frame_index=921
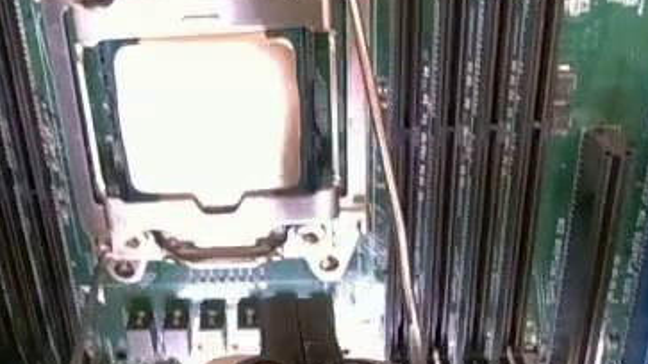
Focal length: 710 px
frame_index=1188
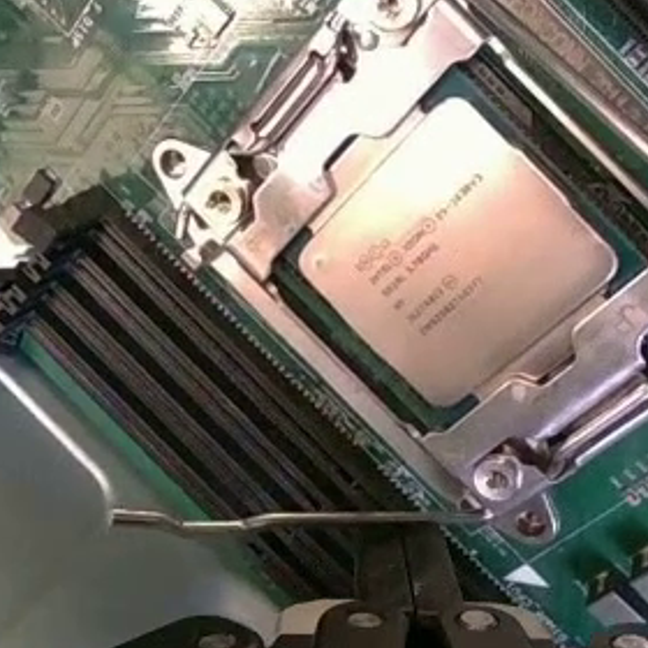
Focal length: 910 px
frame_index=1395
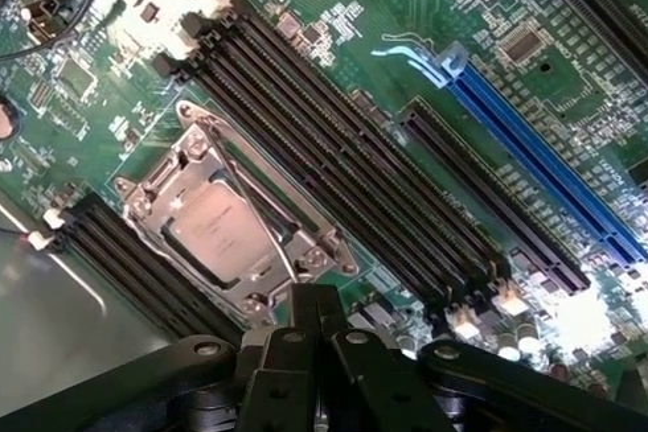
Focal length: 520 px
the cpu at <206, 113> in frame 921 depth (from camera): 16.8 cm.
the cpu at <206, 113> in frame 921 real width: 4.4 cm.
